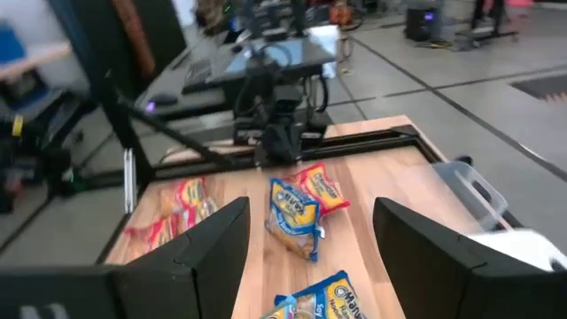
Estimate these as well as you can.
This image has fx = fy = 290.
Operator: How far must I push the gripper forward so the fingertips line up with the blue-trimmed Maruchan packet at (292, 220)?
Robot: ~13.9in
